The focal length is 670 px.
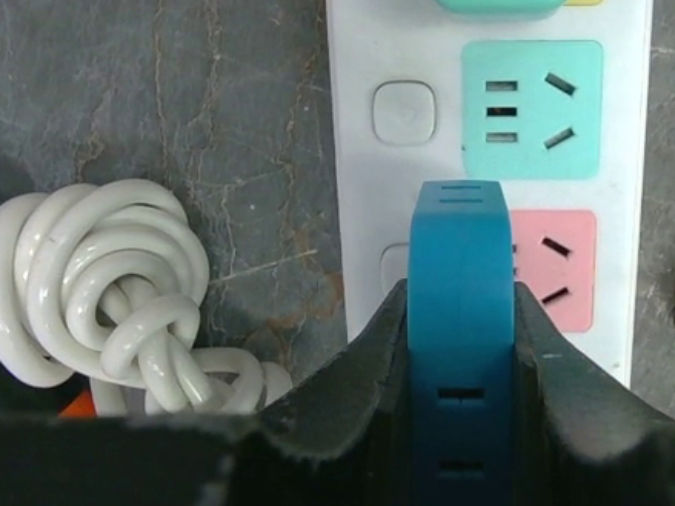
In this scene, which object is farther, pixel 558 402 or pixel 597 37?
pixel 597 37

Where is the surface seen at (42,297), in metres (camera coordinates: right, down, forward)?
(-0.072, 0.011, 0.186)

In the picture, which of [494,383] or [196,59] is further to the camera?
[196,59]

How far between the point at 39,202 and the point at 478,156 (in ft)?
0.39

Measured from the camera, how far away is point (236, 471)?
0.04 meters

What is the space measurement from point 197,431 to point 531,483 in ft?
0.16

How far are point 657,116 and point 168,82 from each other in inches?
5.62

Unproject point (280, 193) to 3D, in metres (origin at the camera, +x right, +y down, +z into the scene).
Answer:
(-0.016, -0.018, 0.209)

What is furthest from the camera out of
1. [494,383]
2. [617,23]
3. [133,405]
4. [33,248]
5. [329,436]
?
[133,405]

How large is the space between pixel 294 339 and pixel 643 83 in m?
0.13

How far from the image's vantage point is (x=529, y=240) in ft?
0.54

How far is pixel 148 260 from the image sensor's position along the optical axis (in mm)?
195

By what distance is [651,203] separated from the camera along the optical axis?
0.602 feet

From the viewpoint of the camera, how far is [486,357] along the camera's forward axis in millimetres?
100

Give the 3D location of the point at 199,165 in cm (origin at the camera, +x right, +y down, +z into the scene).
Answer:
(-4.0, -2.7, 21.2)

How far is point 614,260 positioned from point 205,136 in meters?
0.12

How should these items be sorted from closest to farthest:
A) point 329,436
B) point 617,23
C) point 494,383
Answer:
point 329,436, point 494,383, point 617,23

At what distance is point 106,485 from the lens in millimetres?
36

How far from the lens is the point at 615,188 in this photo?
156 millimetres

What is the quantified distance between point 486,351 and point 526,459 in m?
0.02

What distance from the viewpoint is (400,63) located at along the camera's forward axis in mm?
158

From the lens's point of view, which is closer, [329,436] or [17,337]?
[329,436]

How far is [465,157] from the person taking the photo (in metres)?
0.16
